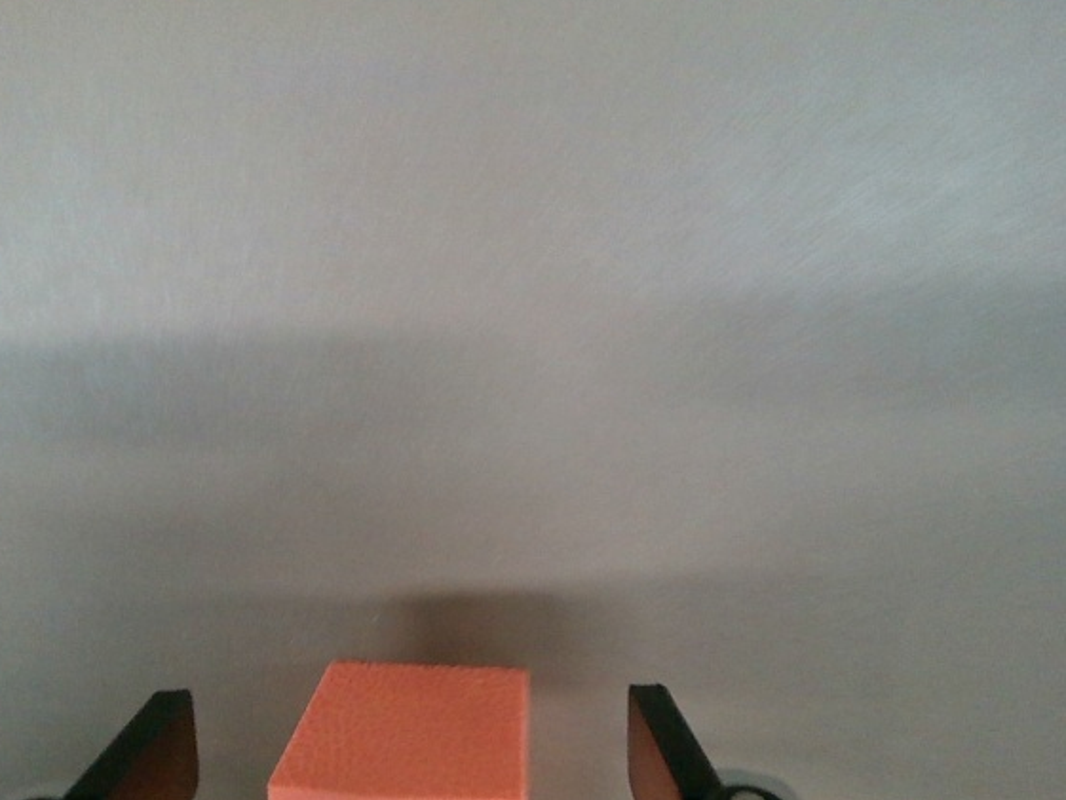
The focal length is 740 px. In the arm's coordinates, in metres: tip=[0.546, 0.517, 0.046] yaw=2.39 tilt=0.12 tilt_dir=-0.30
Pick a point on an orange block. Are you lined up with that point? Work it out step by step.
Orange block: pixel (405, 768)
Going straight down, the gripper lands at: (449, 585)
Error right in the image: about -0.004 m
Error up in the image: about -0.021 m
Image right, in the arm's axes = (cos(yaw), sin(yaw)) = (cos(2.39), sin(2.39)) = (-0.731, 0.683)
Image up, in the arm's axes = (-sin(yaw), cos(yaw)) = (-0.683, -0.731)
Move = error right * image right + error up * image up = -0.004 * (-0.731, 0.683) + (-0.021) * (-0.683, -0.731) = (0.017, 0.013) m
New position = tip + move = (0.546, 0.517) + (0.017, 0.013) = (0.563, 0.530) m
Length of the move = sqrt(0.017^2 + 0.013^2) = 0.021 m
Lined up (within 0.02 m)? 0.021 >= 0.02, so no
